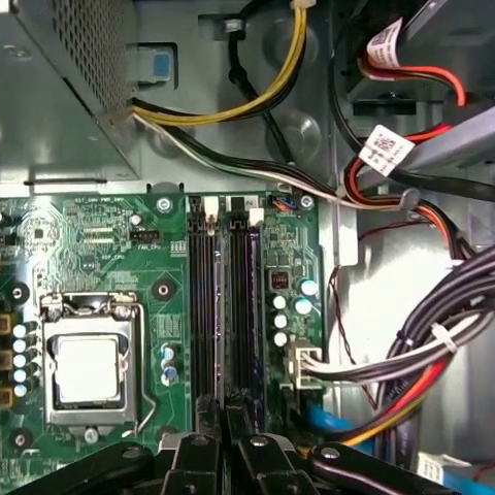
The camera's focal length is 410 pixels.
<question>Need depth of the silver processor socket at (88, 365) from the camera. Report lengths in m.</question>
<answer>0.203</answer>
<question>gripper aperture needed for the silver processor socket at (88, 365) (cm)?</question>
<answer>4.6</answer>
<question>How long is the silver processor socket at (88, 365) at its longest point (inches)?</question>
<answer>2.6</answer>
